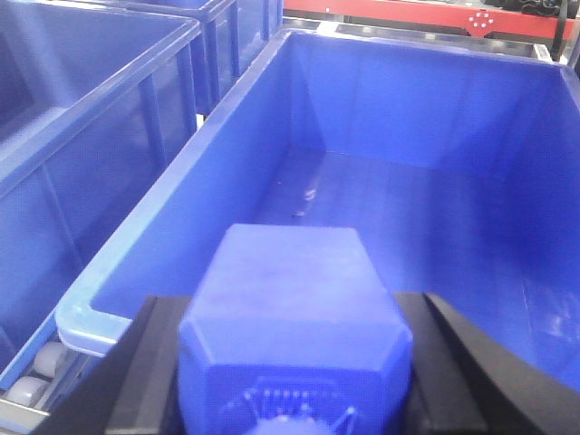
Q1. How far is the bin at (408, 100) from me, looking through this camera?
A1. approximately 23.3 in

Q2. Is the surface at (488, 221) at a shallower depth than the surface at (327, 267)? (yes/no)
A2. no

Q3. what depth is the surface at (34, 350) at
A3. approximately 16.3 in

